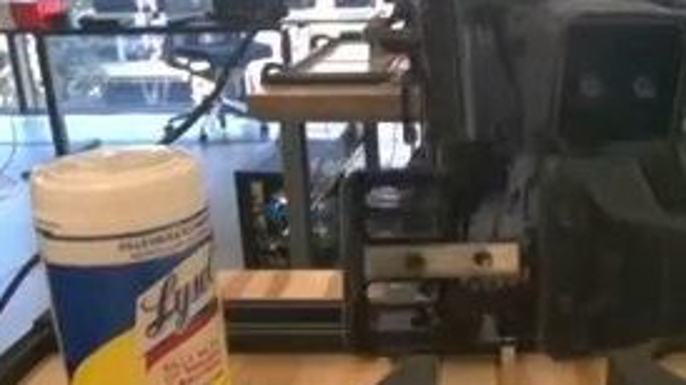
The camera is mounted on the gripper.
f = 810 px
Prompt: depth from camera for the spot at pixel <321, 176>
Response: Depth: 99.8 inches.

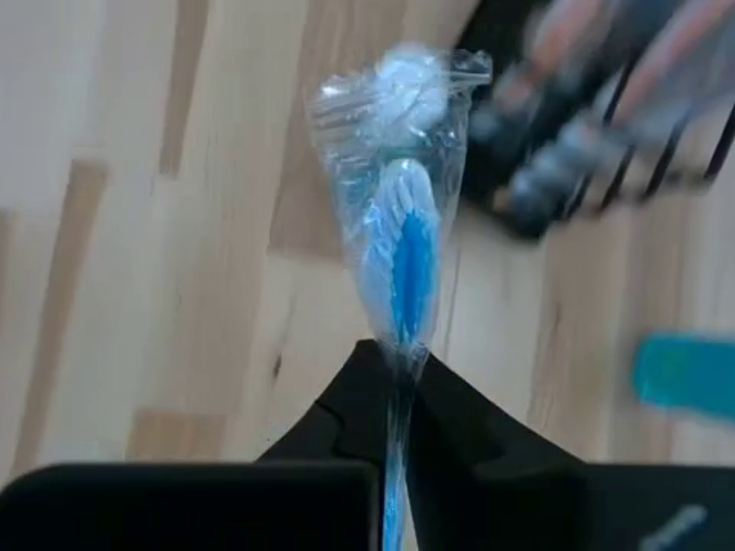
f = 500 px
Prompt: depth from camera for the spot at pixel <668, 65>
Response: Depth: 5.7 inches.

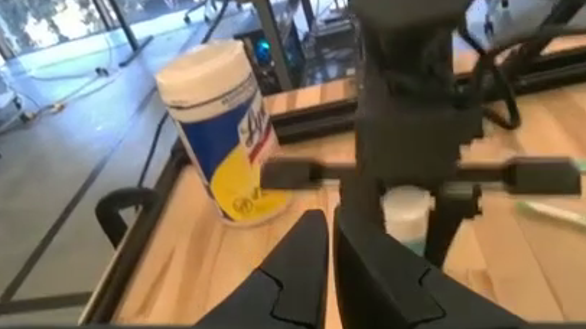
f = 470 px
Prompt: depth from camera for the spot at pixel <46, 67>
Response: Depth: 200.4 inches.

